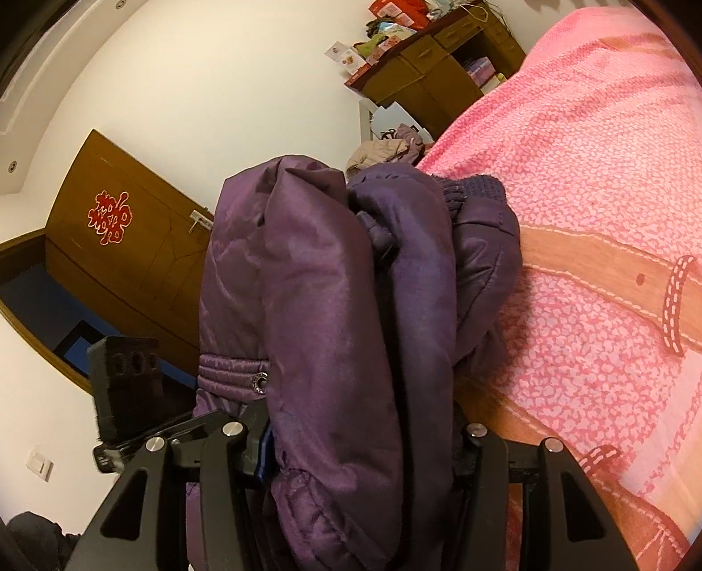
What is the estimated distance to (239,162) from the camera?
1415 millimetres

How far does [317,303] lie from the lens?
2.99 inches

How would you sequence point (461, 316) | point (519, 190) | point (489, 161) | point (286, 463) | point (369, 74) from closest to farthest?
point (286, 463)
point (461, 316)
point (519, 190)
point (489, 161)
point (369, 74)

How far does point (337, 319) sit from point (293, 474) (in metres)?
0.05

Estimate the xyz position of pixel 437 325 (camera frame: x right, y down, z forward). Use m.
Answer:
(0.025, 0.012, 0.077)

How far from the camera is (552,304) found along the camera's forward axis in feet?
0.43

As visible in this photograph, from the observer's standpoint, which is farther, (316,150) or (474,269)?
(316,150)

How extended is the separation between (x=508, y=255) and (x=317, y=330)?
86mm

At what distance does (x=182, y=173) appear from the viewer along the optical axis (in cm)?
133.0

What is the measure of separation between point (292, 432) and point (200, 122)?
5.857 ft

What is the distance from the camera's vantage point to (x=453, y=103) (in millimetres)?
1080

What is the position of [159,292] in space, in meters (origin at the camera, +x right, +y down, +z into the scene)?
(-1.157, 0.021, 1.375)

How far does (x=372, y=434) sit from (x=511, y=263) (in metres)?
0.09

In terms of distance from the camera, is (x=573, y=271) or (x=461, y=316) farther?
(x=573, y=271)

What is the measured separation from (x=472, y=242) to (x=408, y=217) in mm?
37

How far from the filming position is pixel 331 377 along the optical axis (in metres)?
0.07

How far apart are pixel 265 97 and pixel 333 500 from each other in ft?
5.83

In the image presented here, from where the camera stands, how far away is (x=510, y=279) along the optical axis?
10.3 centimetres

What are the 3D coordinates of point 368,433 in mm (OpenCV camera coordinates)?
(5, 38, 65)

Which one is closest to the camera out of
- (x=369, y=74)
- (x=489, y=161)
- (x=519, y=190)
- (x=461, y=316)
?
(x=461, y=316)

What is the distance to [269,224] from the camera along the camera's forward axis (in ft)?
0.30

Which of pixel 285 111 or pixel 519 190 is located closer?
pixel 519 190

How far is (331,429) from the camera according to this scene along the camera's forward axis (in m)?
0.06
